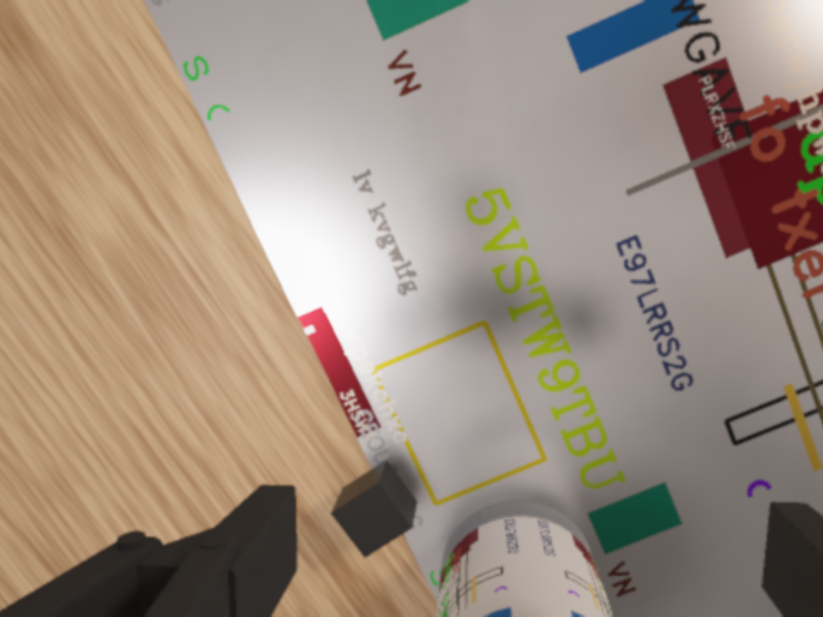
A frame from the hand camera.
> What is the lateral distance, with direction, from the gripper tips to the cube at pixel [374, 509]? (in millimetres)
left: 56 millimetres
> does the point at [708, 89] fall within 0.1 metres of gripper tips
no
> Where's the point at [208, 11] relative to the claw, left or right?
left
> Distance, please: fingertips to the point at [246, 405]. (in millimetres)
168 millimetres
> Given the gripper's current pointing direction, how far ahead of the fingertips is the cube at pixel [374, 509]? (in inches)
3.9 inches
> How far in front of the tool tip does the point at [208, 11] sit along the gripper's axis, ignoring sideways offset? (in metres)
0.119 metres
